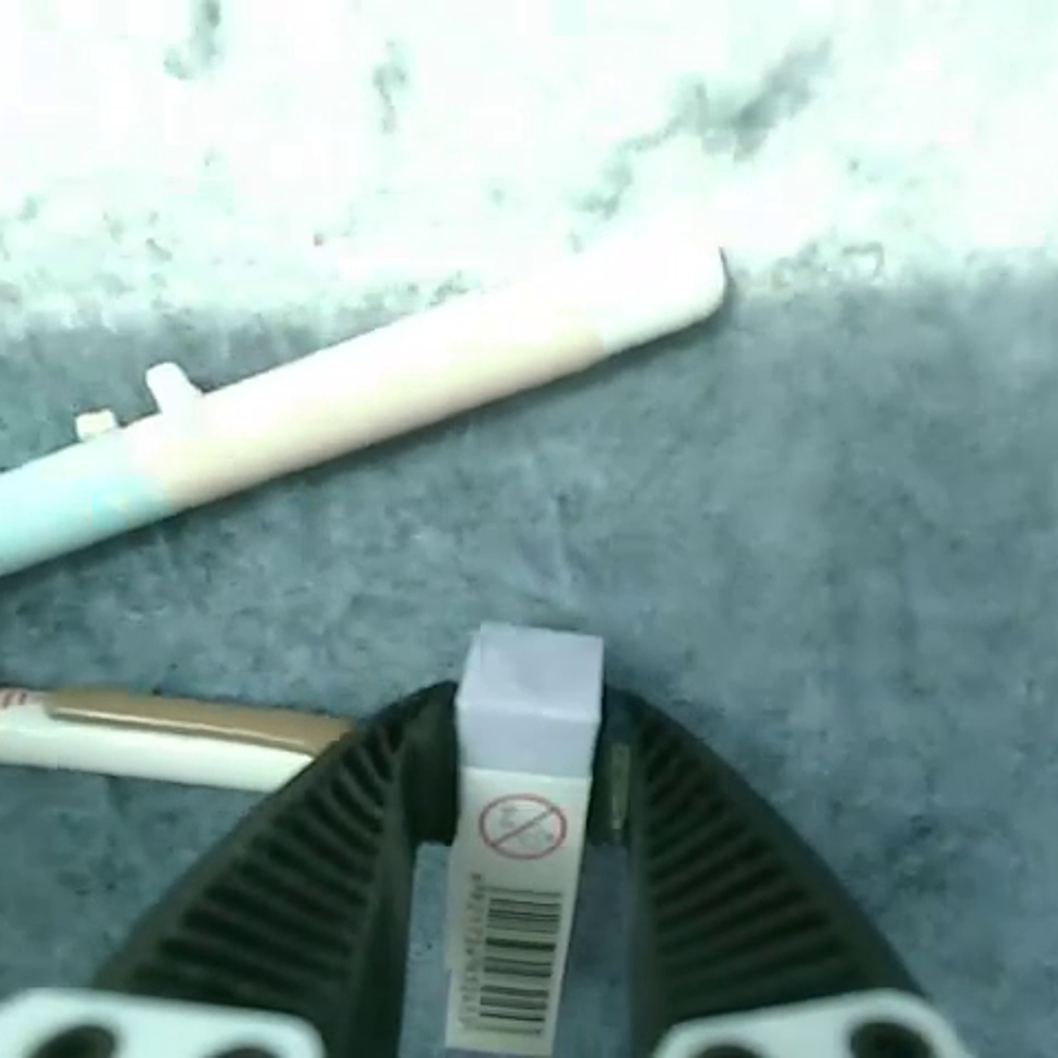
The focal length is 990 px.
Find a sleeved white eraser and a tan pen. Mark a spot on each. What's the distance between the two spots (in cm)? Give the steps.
Sleeved white eraser: at (516, 849), depth: about 12.2 cm
Tan pen: at (89, 730), depth: about 13.7 cm
Gap in the image plane: about 6.0 cm
Depth gap = 13.7 - 12.2 = 1.5 cm
Total distance = sqrt(gap in the image plane^2 + depth gap^2) = sqrt(6.0^2 + 1.5^2) = 6.2 cm
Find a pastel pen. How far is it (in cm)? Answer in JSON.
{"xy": [351, 408], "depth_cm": 11.6}
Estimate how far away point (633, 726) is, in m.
0.122
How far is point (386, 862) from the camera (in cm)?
9.7
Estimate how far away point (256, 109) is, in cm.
11.2
